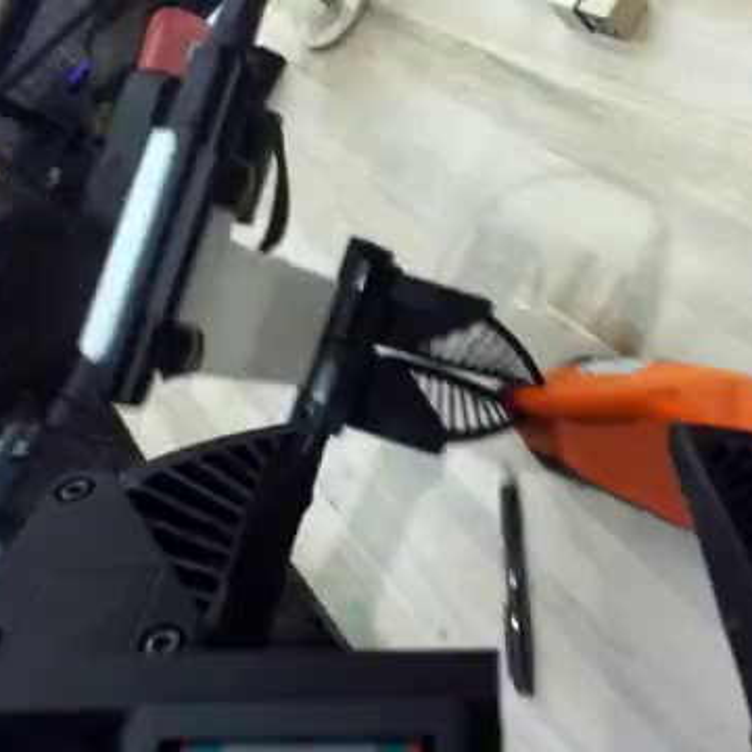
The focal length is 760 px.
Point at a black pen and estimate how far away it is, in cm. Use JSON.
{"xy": [519, 656], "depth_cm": 46.8}
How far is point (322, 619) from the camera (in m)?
0.574
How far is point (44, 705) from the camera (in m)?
0.098
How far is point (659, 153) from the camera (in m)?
0.502
